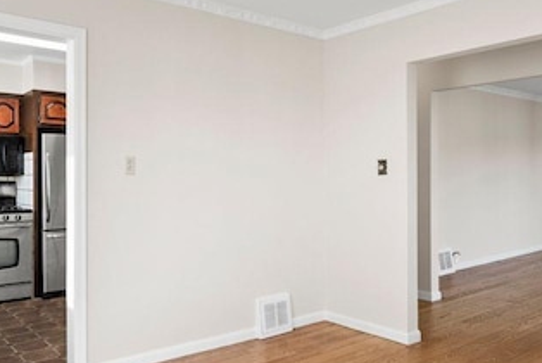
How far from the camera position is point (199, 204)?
3.81 m

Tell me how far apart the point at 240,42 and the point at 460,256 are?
4800 millimetres

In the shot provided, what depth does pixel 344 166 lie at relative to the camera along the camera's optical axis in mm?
4538

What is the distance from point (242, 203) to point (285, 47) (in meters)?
1.37

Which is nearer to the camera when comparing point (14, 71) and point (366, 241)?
point (366, 241)

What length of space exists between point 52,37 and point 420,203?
4045mm

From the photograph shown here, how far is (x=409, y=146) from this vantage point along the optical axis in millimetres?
4066

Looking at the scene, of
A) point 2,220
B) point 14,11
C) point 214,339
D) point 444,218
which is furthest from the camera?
point 444,218

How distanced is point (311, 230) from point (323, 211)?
0.22 meters

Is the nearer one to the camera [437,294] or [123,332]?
[123,332]

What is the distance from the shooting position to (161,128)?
3587 millimetres

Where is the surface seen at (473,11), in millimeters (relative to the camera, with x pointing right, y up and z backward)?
(1358, 1146, -3609)

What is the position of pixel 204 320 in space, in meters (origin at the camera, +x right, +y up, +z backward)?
(-0.51, -1.04, -3.84)

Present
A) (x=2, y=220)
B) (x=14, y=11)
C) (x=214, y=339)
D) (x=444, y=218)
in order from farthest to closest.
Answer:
(x=444, y=218), (x=2, y=220), (x=214, y=339), (x=14, y=11)

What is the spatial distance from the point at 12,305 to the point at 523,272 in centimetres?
629

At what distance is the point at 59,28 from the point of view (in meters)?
3.11

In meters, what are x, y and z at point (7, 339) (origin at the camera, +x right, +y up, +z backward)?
(-2.10, -1.26, -3.98)

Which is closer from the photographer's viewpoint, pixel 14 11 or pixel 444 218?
pixel 14 11

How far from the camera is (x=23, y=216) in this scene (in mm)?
5315

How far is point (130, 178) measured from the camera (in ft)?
11.3

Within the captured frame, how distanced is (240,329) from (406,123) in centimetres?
205

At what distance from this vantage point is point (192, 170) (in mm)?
3765

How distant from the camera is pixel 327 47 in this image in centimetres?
467
